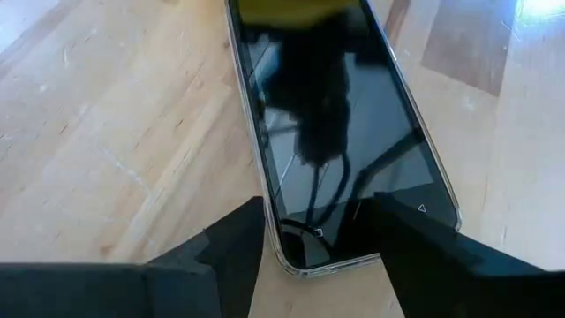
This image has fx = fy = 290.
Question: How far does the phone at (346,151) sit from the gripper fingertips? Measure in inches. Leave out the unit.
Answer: 1.1

